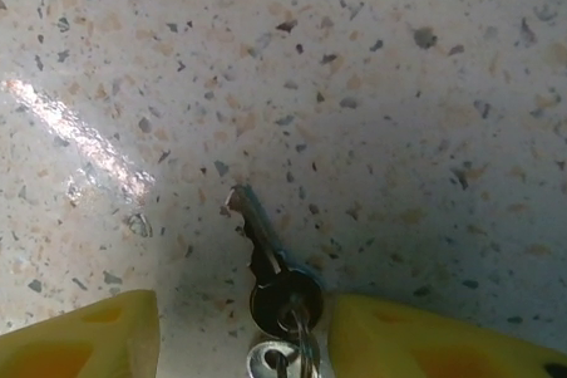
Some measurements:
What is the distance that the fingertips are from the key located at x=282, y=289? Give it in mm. 9
